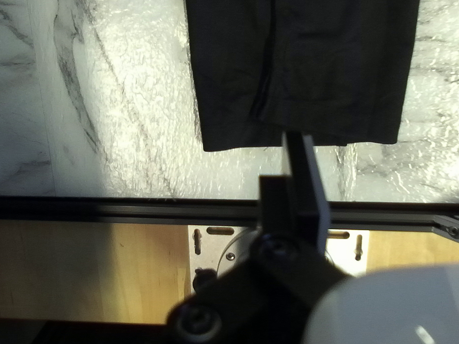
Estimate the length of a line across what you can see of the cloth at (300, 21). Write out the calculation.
Actual size ≈ 19.9 cm
Edge pixels: (187, 21), (415, 21)
Size in pixels = 415 - 187 = 228 px
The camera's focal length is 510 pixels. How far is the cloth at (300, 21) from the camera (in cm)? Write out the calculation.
Distance = focal length × actual size / size in pixels = 510 × 19.9 / 228 = 44.5 cm
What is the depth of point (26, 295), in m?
0.590
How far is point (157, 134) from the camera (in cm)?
50.3
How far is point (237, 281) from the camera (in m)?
0.107
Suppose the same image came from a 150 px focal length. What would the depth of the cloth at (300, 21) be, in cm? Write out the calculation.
Distance = focal length × actual size / size in pixels = 150 × 19.9 / 228 = 13.1 cm
